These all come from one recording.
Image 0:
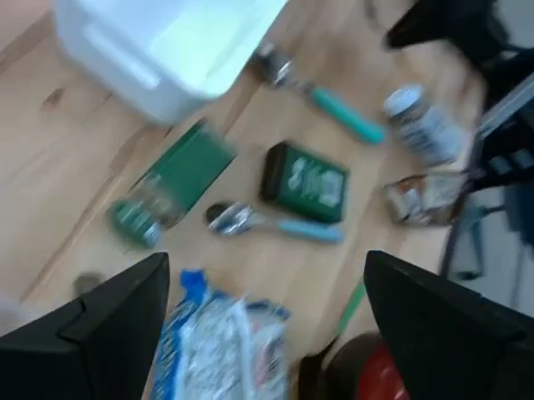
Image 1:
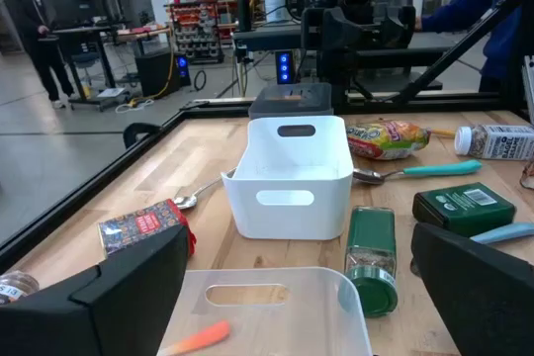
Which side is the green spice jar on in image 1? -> right
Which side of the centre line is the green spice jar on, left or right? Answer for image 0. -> left
